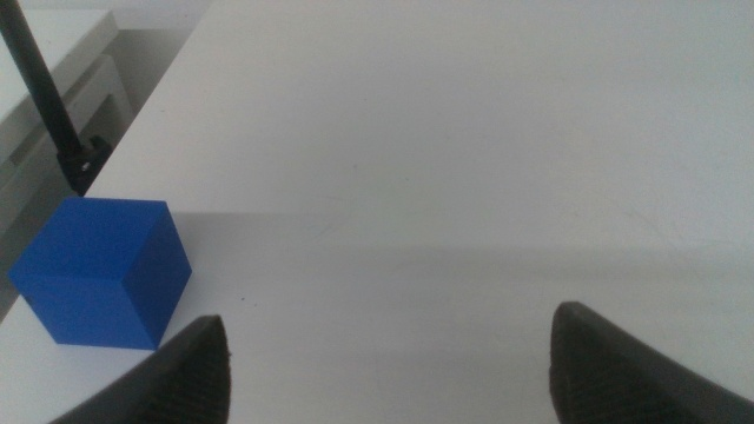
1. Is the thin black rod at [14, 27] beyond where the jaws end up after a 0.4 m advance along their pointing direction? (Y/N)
N
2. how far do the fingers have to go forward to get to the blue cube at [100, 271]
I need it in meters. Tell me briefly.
Approximately 0.091 m.
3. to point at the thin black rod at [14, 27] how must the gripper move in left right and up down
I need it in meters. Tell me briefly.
Roughly 0.249 m left and 0.054 m up.
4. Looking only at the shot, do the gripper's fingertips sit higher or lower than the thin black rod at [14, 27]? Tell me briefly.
In the shot, the gripper's fingertips appear lower than the thin black rod at [14, 27].
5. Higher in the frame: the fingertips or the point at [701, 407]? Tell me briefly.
The fingertips are higher in the frame.
